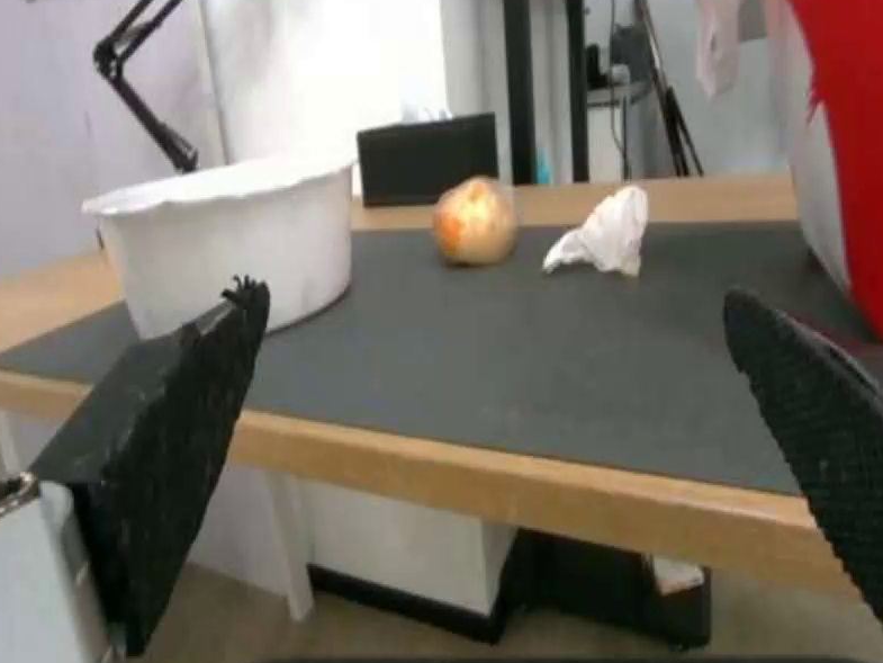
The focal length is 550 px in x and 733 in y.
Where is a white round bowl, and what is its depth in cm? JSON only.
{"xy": [262, 220], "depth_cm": 41.4}
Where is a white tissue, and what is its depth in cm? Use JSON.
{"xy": [607, 240], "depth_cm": 49.1}
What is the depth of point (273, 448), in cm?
35.0
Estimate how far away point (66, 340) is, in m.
0.533
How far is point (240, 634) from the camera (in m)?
1.322
